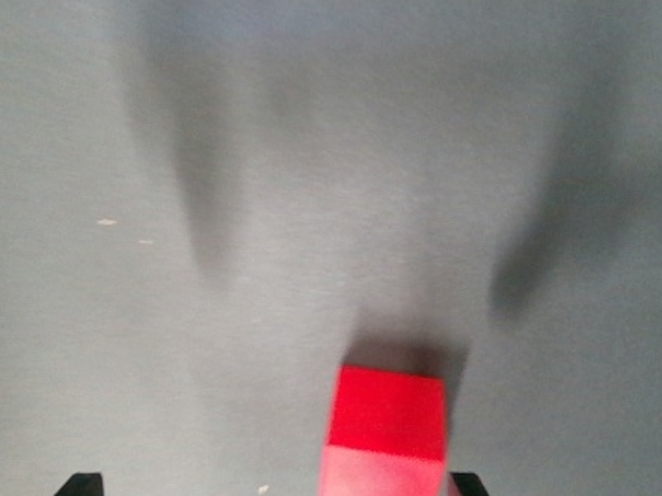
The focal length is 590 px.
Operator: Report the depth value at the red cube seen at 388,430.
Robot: approximately 17.5 cm
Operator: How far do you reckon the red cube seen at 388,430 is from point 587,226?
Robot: approximately 8.1 cm
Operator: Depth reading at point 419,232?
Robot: approximately 16.7 cm
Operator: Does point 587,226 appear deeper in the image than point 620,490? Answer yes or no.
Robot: no
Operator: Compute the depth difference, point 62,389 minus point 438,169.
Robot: approximately 6.2 cm
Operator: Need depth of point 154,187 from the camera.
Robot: approximately 16.9 cm
